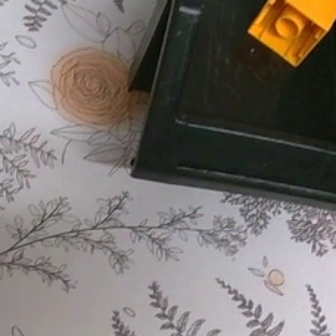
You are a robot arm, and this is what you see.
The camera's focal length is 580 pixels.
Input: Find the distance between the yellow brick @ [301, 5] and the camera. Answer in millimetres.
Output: Approximately 271 millimetres.
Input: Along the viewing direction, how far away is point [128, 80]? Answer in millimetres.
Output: Approximately 261 millimetres.
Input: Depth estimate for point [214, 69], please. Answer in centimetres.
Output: Approximately 28.2 centimetres.
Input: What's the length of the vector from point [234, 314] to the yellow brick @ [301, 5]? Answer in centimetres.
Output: Approximately 14.6 centimetres.
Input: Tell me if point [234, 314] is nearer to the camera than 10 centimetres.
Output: No.
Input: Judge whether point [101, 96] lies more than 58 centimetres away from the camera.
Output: No.
